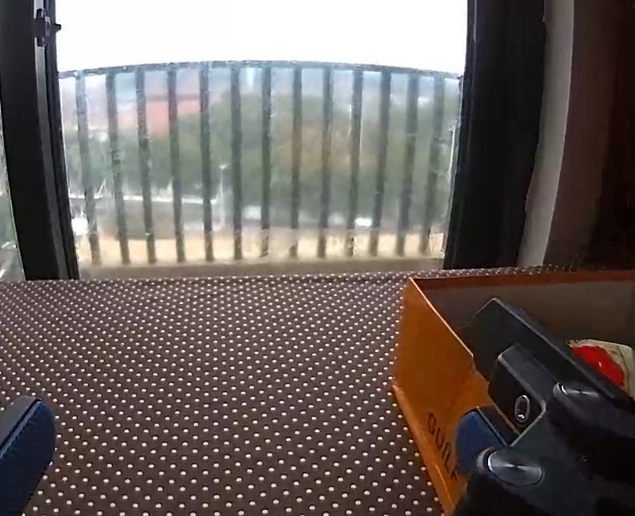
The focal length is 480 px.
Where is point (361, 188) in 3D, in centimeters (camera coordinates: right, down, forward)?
(7.5, -11.5, 81.0)

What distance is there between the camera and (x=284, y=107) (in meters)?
0.731

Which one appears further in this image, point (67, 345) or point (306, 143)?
point (306, 143)

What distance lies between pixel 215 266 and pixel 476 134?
1.615 feet

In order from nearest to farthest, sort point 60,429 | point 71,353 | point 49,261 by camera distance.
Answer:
point 60,429 → point 71,353 → point 49,261

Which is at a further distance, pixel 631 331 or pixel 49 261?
pixel 49 261

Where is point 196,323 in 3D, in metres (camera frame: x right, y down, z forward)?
(-0.127, 0.071, 0.505)

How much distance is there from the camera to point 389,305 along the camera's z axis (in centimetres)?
56.7

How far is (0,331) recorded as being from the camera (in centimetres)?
45.0

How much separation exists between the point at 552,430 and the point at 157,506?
286 millimetres

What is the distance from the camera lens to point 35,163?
60.6cm

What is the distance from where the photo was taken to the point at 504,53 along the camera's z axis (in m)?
0.705

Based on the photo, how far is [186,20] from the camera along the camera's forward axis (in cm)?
64.5

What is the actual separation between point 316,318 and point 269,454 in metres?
0.210

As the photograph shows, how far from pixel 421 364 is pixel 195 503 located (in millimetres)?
189

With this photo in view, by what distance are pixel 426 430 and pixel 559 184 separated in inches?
20.94

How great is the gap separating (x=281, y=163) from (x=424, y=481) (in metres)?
0.561

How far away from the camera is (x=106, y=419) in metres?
0.353

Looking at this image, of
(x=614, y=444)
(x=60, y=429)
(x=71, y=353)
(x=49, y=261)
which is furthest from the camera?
(x=49, y=261)

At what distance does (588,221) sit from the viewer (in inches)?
28.61

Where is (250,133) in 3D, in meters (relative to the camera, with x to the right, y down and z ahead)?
(-0.102, -0.194, 0.737)

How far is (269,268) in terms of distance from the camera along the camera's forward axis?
2.742 ft
